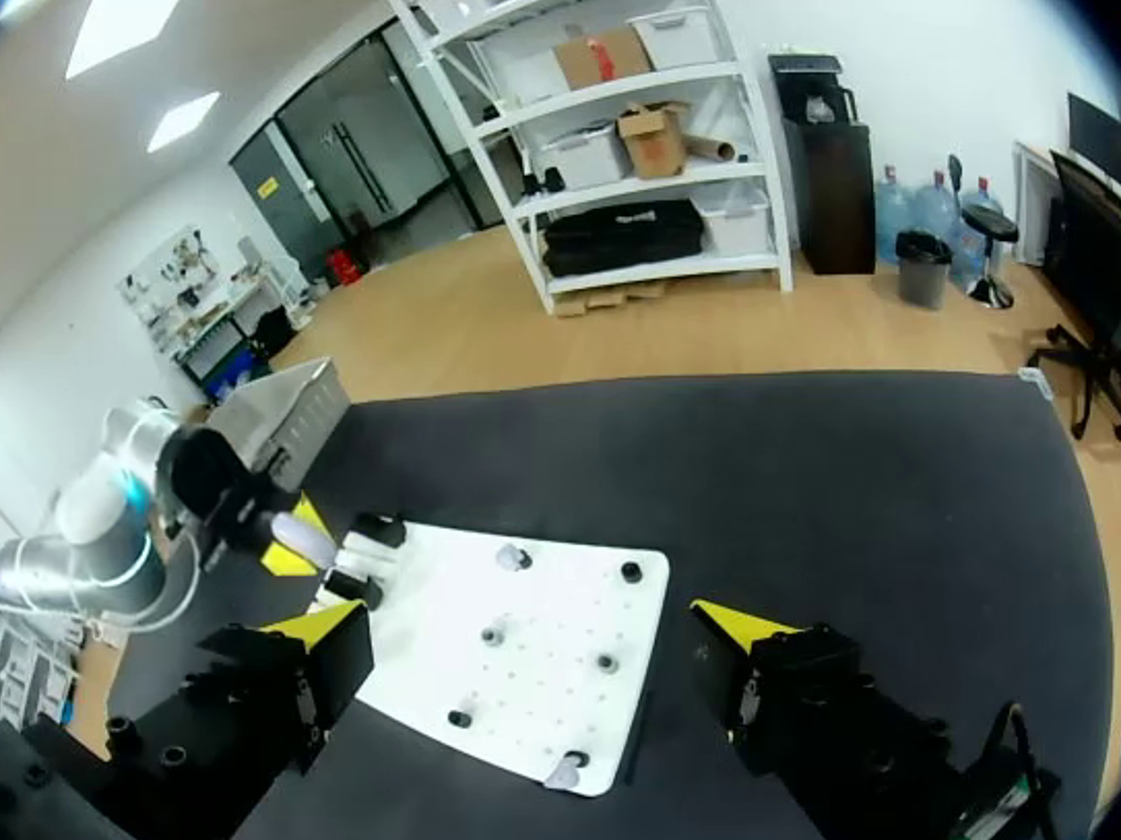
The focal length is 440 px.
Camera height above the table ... 10 inches
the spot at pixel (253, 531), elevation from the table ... 4 inches
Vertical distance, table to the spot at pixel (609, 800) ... 0 inches
